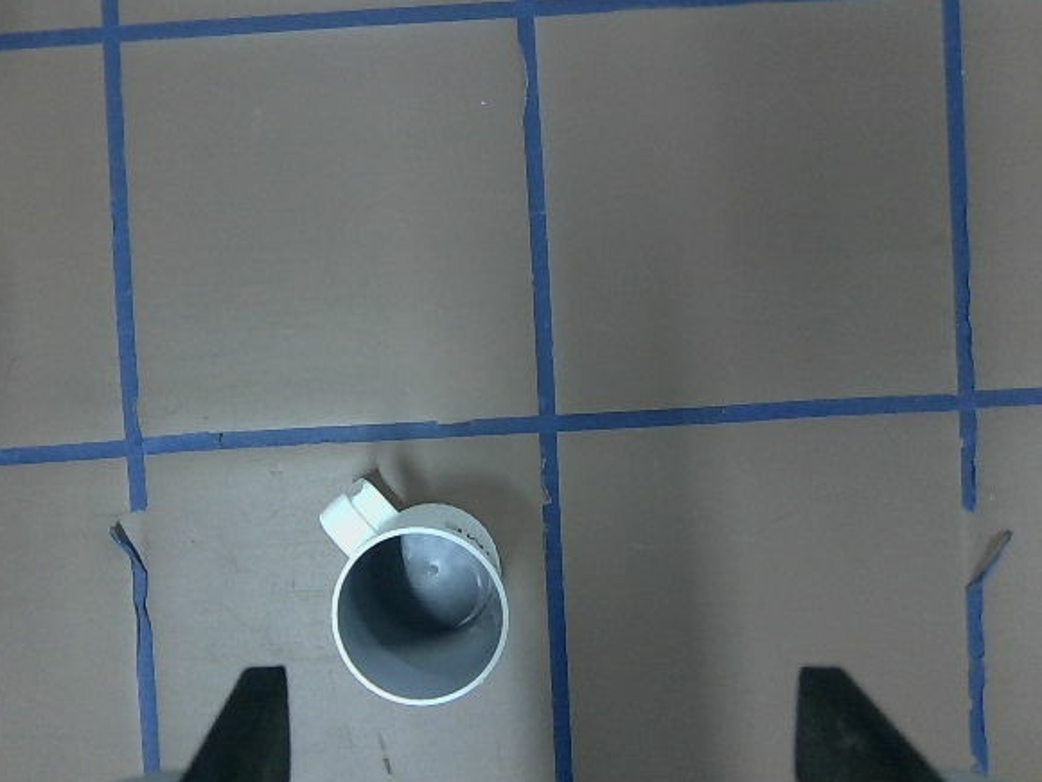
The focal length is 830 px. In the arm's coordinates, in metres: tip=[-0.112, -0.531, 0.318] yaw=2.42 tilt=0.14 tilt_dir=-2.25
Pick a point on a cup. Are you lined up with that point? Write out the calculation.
Cup: pixel (421, 613)
Where the gripper would land: (503, 504)
Gap right in the picture ≈ -0.049 m
Gap up in the picture ≈ -0.062 m
Picture right, in the arm's axes = (cos(yaw), sin(yaw)) = (cos(2.42), sin(2.42)) = (-0.751, 0.661)
Picture up, in the arm's axes = (-sin(yaw), cos(yaw)) = (-0.661, -0.751)
Move = gap right × picture right + gap up × picture up = -0.049 × (-0.751, 0.661) + (-0.062) × (-0.661, -0.751) = (0.078, 0.014) m
Target = tip + move = (-0.112, -0.531) + (0.078, 0.014) = (-0.034, -0.517) m
Length of the move = √(0.078² + 0.014²) = 0.079 m
Lined up (within 0.02 m)? 0.079 ≥ 0.02, so no
